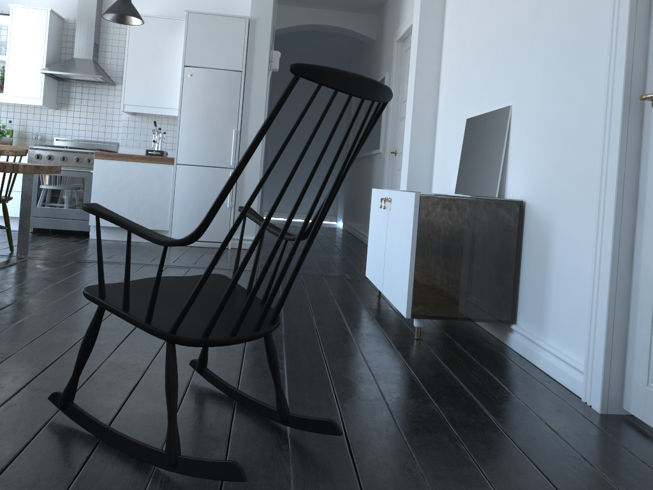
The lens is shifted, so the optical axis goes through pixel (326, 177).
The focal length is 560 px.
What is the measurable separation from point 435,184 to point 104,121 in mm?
4005

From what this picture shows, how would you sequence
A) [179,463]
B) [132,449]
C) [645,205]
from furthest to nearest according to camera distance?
[645,205]
[132,449]
[179,463]

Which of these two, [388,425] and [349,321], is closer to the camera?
[388,425]

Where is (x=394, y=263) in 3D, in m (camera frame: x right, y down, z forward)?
(0.37, 0.47, 3.06)

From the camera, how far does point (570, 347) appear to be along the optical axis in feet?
7.48

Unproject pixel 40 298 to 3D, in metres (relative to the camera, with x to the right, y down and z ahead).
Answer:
(-1.56, 0.65, 3.05)

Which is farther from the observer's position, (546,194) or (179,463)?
(546,194)

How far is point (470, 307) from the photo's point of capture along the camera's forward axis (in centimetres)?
806

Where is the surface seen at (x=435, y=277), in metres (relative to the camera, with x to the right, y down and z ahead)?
(1.43, 1.31, 7.40)

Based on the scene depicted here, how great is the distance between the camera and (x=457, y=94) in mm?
3987

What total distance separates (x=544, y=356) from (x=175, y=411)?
5.56 ft

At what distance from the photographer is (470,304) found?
8.03m

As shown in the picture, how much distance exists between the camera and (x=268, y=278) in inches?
165

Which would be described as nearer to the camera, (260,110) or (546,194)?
(546,194)

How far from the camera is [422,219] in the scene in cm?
741

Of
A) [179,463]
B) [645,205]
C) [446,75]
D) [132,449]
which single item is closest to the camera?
[179,463]

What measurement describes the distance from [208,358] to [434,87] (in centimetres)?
295

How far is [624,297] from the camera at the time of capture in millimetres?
2012

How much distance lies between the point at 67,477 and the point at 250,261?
3.60m

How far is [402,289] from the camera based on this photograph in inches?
111

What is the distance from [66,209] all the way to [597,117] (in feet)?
16.9

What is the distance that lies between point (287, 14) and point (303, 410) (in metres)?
6.53

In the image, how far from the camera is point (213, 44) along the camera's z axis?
569 centimetres
